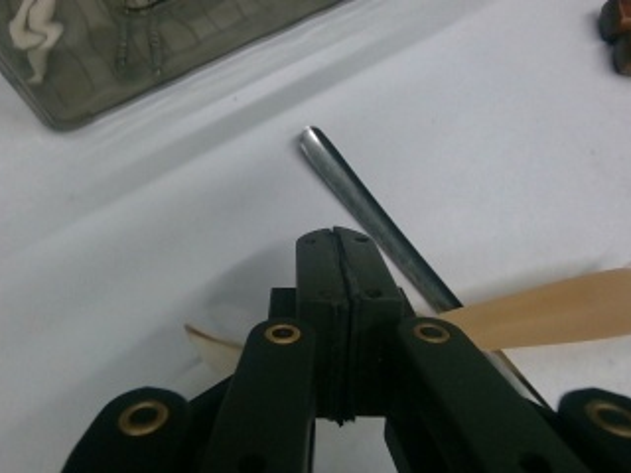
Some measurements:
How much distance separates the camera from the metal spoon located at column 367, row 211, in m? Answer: Approximately 0.140 m.
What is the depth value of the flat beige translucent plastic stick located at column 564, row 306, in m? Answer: It's roughly 0.108 m from the lens.
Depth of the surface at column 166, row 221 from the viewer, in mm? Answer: Looks like 132 mm.
